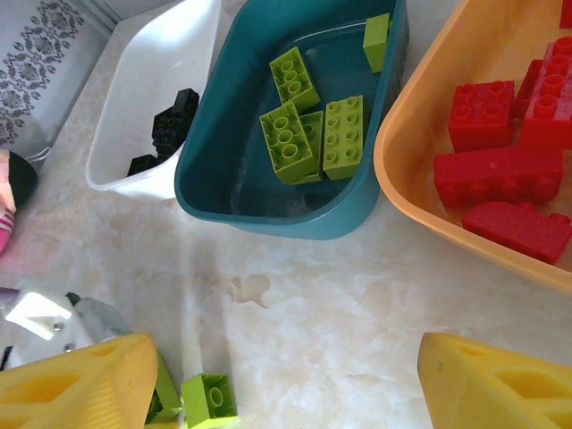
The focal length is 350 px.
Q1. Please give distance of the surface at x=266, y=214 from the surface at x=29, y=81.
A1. 60.6 cm

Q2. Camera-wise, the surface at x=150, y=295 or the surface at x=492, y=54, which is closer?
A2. the surface at x=492, y=54

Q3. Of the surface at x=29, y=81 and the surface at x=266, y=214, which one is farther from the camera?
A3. the surface at x=29, y=81

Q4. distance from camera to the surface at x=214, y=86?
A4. 31.3 cm

